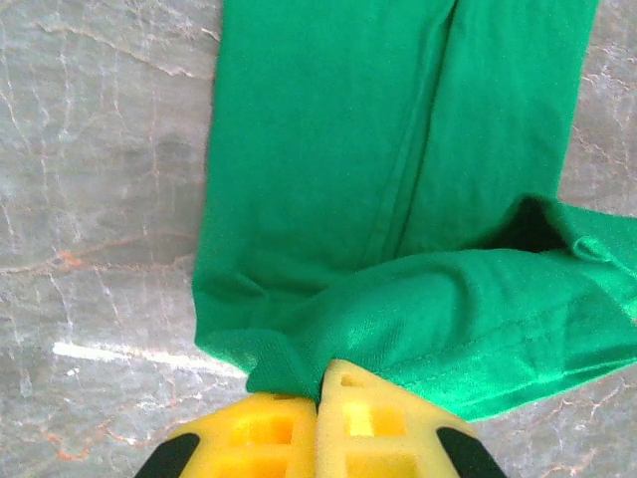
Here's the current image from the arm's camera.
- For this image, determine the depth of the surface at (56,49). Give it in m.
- about 0.164 m
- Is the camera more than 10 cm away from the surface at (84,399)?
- yes
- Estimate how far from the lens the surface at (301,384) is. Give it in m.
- about 0.080 m
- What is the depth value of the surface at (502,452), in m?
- about 0.317 m
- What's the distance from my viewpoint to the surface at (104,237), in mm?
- about 184 mm
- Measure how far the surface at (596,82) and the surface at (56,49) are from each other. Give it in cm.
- about 33.5 cm
